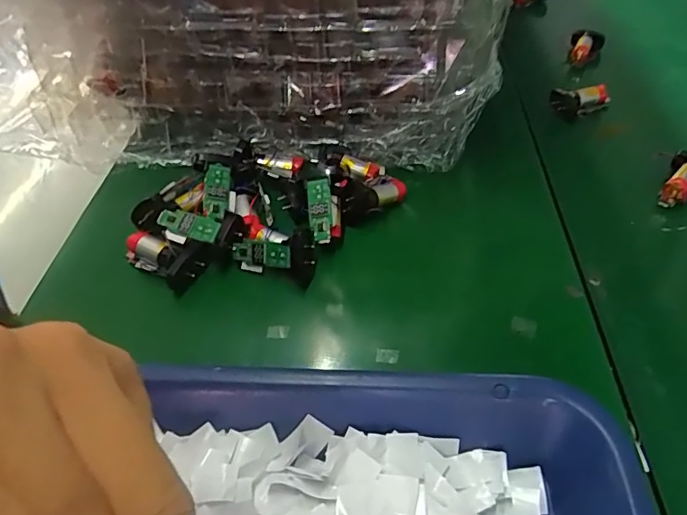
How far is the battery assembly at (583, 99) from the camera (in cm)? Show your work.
Endpoints: (550, 105), (610, 99)
Physical size ~ 5.5 cm
Apparent size = sqrt((610 - 550)**2 + (105 - 99)**2) = 60 px
Focal length ~ 520 px
Depth = focal length * physical size / apparent size = 520 * 5.5 / 60 = 47.7 cm
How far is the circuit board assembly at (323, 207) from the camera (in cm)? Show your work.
Endpoints: (320, 178), (327, 243)
Physical size ~ 4.4 cm
Apparent size = sqrt((327 - 320)**2 + (243 - 178)**2) = 65 px
Depth = focal length * physical size / apparent size = 520 * 4.4 / 65 = 35.2 cm
